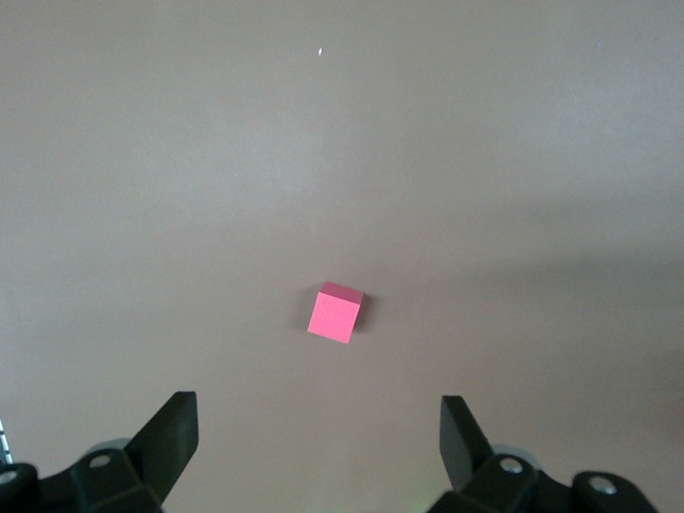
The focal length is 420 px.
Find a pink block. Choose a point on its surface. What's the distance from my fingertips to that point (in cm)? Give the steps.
Where the fingertips would meet: at (319, 417), depth ≈ 16.4 cm
Pink block: at (338, 304), depth ≈ 56.6 cm
Ahead = object depth - fingertip depth = 56.6 - 16.4 = 40.2 cm
Right of the fingertips ≈ 0.1 cm
Down from the fingertips ≈ -0.4 cm
Straight-line distance = √(ahead² + right² + down²) = √(40.2² + 0.1² + (-0.4)²) = 40.2 cm
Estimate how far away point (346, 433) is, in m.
0.667
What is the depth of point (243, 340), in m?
0.655
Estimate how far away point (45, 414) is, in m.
0.725
